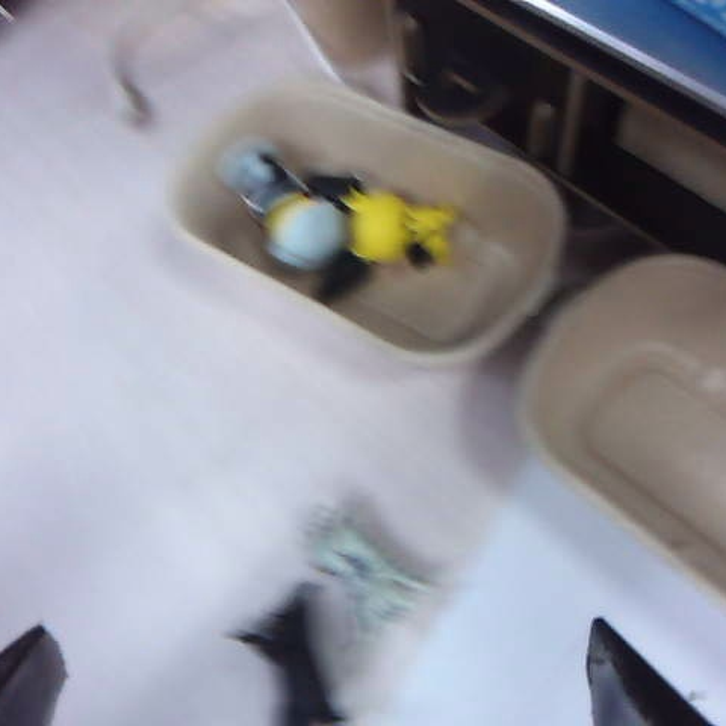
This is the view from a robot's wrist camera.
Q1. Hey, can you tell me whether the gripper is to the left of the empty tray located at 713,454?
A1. Yes.

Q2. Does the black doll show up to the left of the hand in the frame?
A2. Yes.

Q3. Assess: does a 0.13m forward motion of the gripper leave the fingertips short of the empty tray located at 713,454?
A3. Yes.

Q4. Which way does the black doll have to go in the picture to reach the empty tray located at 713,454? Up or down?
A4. up

